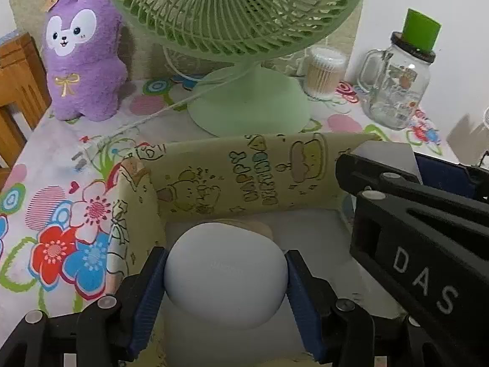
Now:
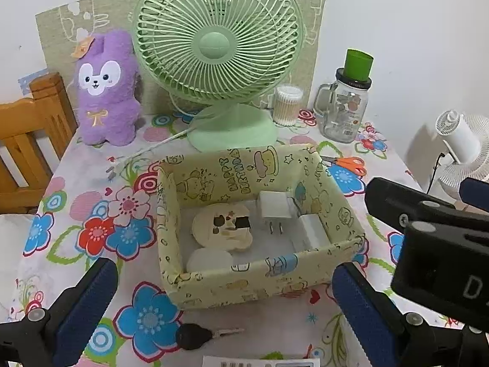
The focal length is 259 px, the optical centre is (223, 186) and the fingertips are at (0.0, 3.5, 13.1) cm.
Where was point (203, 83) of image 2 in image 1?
[206, 25]
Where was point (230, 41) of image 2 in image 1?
out of view
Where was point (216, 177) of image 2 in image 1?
[223, 181]
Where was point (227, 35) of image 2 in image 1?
out of view
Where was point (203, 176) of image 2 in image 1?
[201, 180]
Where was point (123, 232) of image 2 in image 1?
[87, 252]
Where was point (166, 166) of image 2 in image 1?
[135, 165]
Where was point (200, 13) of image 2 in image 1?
out of view
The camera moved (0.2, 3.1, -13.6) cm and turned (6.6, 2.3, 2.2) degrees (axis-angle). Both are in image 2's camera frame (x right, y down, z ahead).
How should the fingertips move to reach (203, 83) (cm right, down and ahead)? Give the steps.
Match in image 1: (206, 25)
Lens distortion: too large to triangulate
Depth ~ 32.3 cm
Right of the camera ~ -2.7 cm
Down from the camera ~ -13.5 cm
Offset = (right, down, depth) - fingertips = (-2.7, -13.5, 32.3) - (0.0, 3.5, 13.1) = (-2.7, -17.0, 19.2) cm
Would closing now pinch that exact spot? no
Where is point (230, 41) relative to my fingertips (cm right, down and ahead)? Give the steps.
Match in image 1: out of view, so can't triangulate
Depth ~ 26.9 cm
Right of the camera ~ 0.9 cm
Down from the camera ~ -16.9 cm
Offset = (right, down, depth) - fingertips = (0.9, -16.9, 26.9) - (0.0, 3.5, 13.1) = (0.9, -20.4, 13.8) cm
Would closing now pinch that exact spot? no
